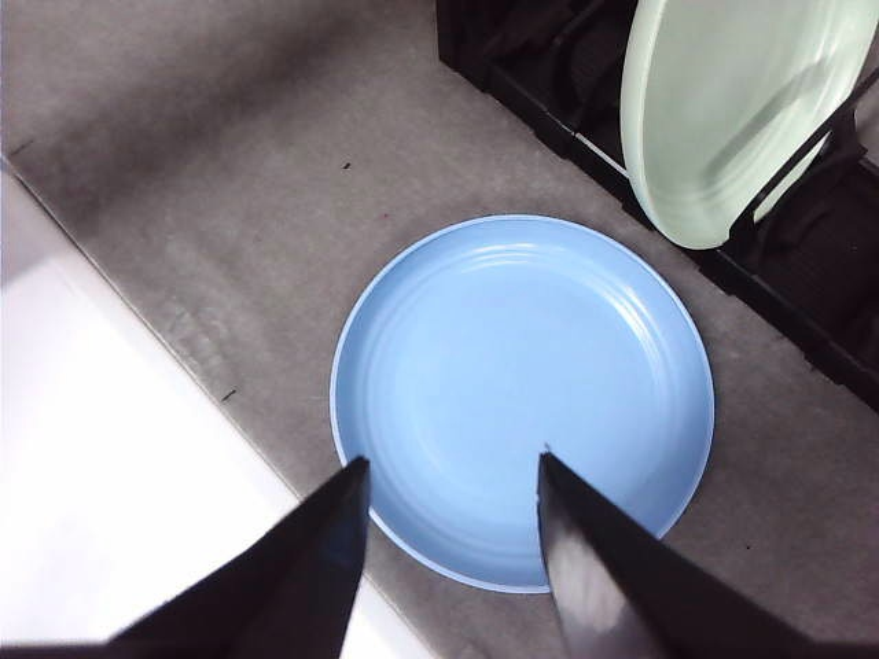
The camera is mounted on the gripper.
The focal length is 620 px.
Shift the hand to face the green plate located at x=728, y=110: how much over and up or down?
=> Go 0.150 metres to the right and 0.060 metres up.
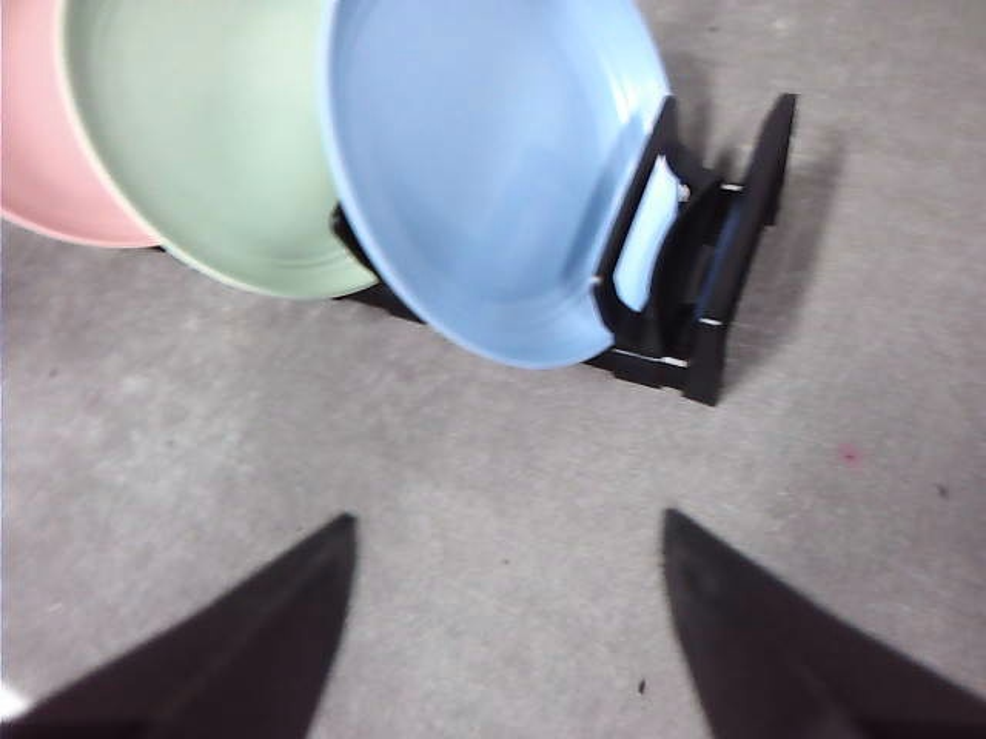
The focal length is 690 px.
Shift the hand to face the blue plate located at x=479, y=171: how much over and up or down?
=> Go 0.011 metres to the left and 0.043 metres up.
